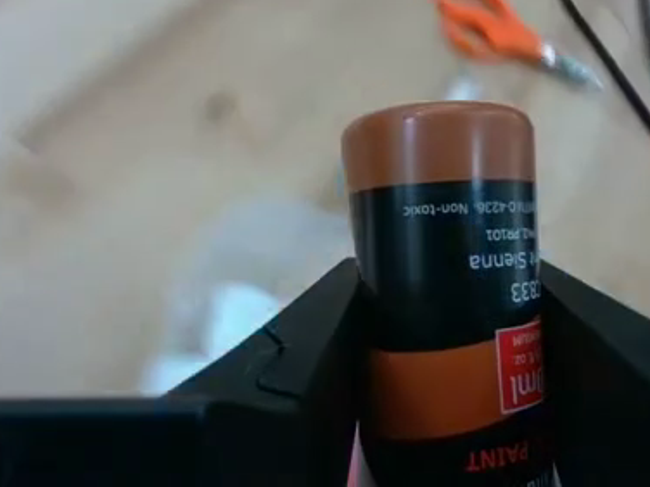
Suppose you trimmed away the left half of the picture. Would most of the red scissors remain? yes
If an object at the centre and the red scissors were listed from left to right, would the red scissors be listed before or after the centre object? after
